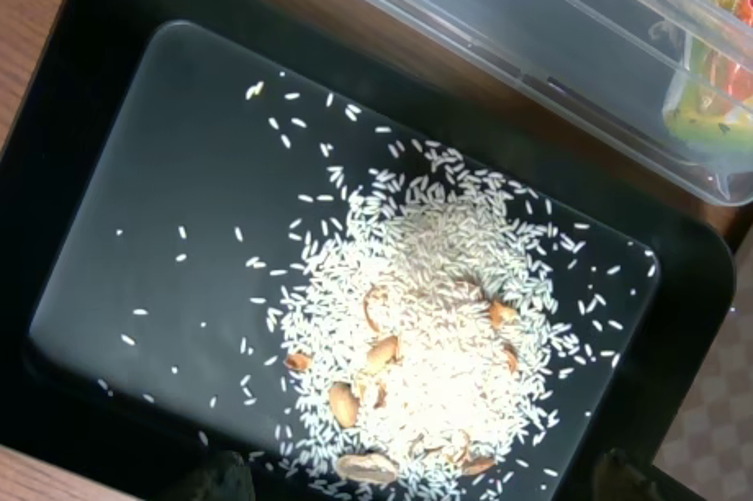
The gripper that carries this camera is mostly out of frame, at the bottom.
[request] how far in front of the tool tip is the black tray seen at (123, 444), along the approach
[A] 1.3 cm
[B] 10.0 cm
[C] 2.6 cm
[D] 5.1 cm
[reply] B
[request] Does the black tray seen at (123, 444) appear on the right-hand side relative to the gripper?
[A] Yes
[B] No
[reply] B
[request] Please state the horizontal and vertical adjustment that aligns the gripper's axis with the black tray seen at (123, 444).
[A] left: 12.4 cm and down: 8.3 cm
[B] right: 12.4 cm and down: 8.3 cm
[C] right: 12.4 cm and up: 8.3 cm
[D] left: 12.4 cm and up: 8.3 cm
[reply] A
